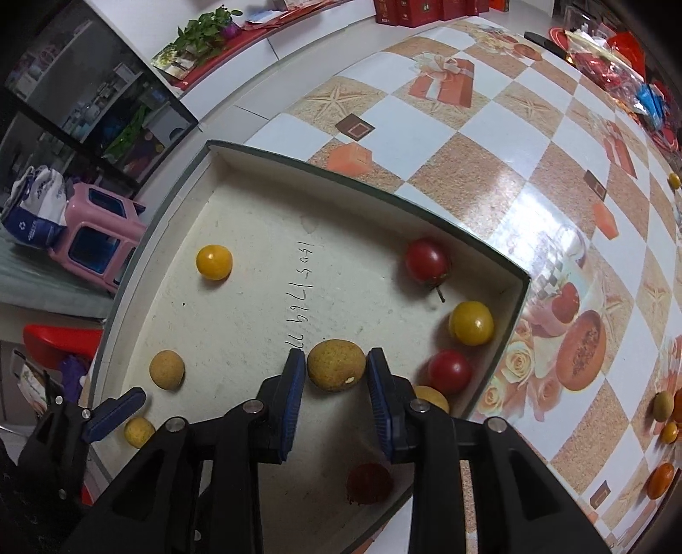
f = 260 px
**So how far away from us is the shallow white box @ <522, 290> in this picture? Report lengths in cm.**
9.3 centimetres

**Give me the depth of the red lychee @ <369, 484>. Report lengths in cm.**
9.9 centimetres

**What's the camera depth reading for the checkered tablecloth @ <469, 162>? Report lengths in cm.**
14.3 centimetres

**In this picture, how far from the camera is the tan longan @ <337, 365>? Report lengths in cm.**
10.7 centimetres

